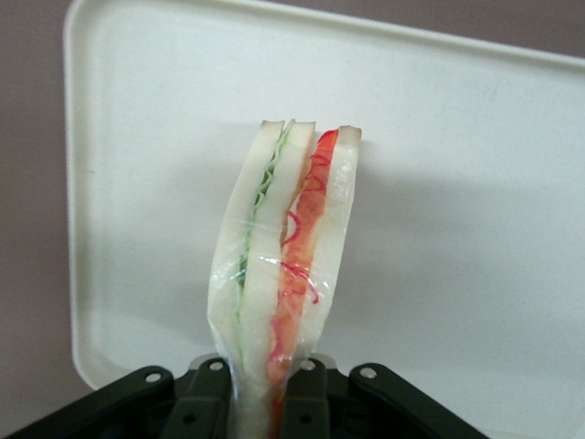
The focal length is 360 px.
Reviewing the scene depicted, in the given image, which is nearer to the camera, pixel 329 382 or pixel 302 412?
pixel 302 412

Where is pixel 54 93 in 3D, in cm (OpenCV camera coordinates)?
(-14.1, -7.6, 20.6)

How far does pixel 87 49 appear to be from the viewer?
19.7 centimetres

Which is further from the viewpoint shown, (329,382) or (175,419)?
(329,382)

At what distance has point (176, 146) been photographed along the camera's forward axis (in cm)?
21.0

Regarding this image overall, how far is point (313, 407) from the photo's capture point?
91mm

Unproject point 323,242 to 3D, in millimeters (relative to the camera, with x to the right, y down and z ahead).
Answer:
(10, 7, 126)

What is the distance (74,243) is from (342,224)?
0.193 metres

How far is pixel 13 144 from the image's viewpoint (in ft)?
0.709

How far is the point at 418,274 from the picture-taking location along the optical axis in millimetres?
228

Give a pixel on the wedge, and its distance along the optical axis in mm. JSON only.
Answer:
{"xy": [284, 266], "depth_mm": 121}

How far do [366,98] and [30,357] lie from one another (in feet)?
0.979

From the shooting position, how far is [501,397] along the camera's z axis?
25.3cm

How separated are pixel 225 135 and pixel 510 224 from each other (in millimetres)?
180

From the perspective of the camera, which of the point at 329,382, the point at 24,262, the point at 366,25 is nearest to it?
the point at 329,382

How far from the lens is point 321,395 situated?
0.099m

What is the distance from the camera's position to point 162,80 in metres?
0.199

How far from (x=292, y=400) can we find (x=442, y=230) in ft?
0.527

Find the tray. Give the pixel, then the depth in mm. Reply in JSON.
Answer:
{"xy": [457, 228], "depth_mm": 218}
